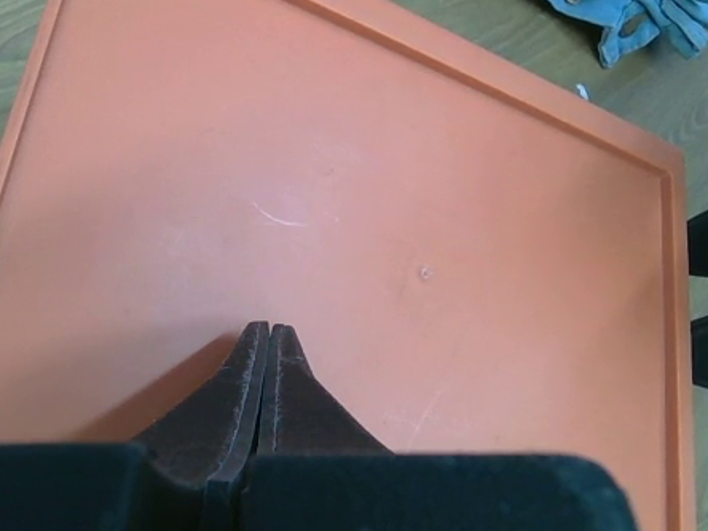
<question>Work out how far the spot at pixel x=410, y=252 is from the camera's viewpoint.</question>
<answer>The camera is 7.1 in from the spot at pixel x=410, y=252.</answer>
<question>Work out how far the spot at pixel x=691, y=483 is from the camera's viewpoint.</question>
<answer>The camera is 8.6 in from the spot at pixel x=691, y=483.</answer>
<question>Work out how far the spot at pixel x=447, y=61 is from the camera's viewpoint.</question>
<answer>The camera is 7.7 in from the spot at pixel x=447, y=61.</answer>
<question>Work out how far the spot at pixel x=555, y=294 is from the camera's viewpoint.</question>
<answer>The camera is 8.2 in from the spot at pixel x=555, y=294.</answer>
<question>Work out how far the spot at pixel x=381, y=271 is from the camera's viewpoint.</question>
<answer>The camera is 6.8 in from the spot at pixel x=381, y=271.</answer>
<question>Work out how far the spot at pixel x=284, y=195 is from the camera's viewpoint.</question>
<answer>The camera is 6.4 in from the spot at pixel x=284, y=195.</answer>
